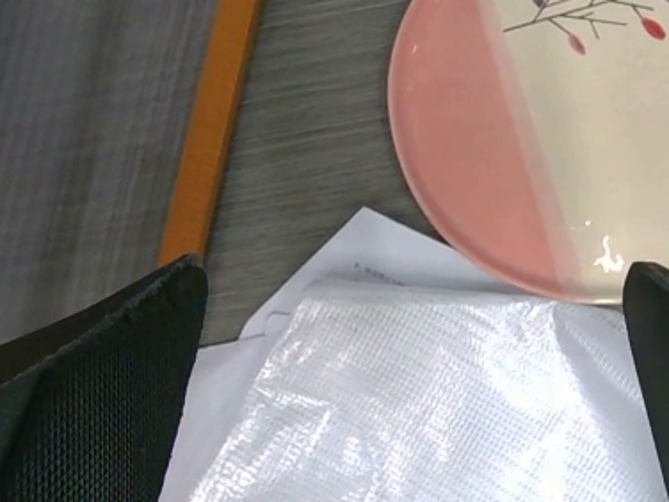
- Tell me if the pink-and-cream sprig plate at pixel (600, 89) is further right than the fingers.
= yes
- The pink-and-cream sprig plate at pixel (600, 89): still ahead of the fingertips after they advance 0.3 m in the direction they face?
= no
